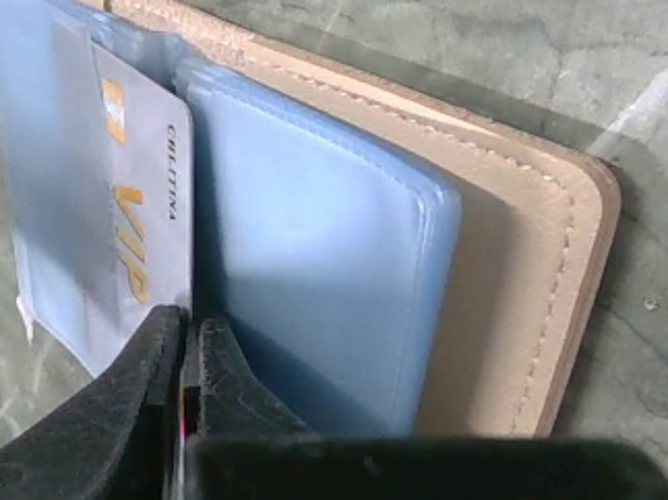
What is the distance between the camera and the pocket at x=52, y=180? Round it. 18 centimetres.
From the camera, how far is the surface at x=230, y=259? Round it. 14 centimetres.
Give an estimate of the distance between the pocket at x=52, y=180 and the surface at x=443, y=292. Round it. 11 centimetres.
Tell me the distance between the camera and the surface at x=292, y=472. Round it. 3 centimetres.
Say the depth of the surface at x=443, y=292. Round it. 11 centimetres.
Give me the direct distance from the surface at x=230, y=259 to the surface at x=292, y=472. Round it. 11 centimetres.
